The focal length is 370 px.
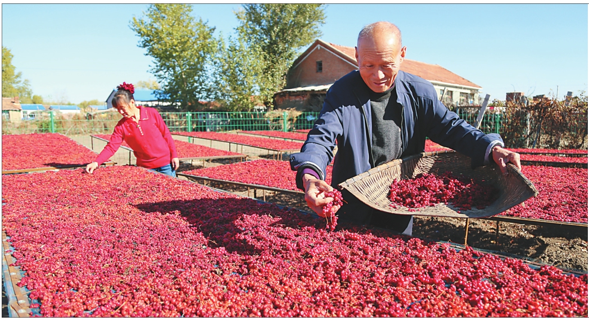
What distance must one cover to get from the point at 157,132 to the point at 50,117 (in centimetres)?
1406

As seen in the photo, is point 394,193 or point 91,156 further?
point 91,156

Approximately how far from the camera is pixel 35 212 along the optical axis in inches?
104

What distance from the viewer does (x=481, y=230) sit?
14.8ft

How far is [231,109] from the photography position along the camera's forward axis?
22.8 meters

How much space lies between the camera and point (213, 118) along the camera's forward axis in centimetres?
1895

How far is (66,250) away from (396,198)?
1.80 m

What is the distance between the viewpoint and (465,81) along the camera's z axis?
81.3ft

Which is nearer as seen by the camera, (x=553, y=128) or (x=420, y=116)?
(x=420, y=116)

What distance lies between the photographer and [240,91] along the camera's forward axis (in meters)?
22.0

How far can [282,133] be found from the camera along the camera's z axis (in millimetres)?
14180

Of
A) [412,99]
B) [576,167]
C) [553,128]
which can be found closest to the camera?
[412,99]

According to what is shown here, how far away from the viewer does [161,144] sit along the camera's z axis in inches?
172

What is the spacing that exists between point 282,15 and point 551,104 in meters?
19.6

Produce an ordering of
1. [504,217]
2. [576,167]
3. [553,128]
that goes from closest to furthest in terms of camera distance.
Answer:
1. [504,217]
2. [576,167]
3. [553,128]

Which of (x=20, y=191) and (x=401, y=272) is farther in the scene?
(x=20, y=191)

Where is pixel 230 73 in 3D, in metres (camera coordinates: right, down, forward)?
(-3.86, -5.19, 22.14)

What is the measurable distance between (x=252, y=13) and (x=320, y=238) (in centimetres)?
2714

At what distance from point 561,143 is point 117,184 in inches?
467

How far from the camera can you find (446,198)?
82.4 inches

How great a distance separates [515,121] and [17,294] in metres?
12.7

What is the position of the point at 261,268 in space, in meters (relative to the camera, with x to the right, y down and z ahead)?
(-0.15, 0.49, 1.66)

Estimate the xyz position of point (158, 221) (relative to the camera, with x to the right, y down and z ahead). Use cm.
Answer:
(-89, 40, 242)
